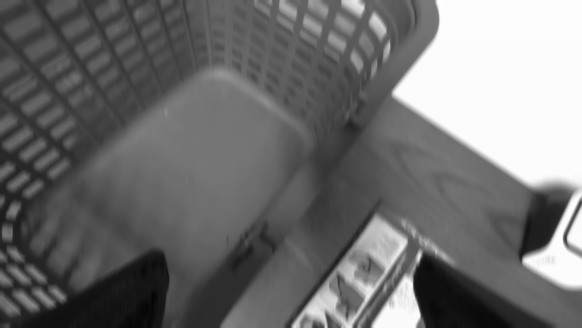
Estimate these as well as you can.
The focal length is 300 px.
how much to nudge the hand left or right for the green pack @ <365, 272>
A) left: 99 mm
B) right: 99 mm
B)
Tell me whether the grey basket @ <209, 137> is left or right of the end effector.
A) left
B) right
A)
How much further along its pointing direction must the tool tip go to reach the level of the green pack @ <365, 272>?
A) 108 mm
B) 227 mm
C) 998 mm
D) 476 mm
B)
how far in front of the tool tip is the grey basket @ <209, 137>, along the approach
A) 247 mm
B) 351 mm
B)
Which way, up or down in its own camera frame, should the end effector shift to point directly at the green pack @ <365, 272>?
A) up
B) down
B)
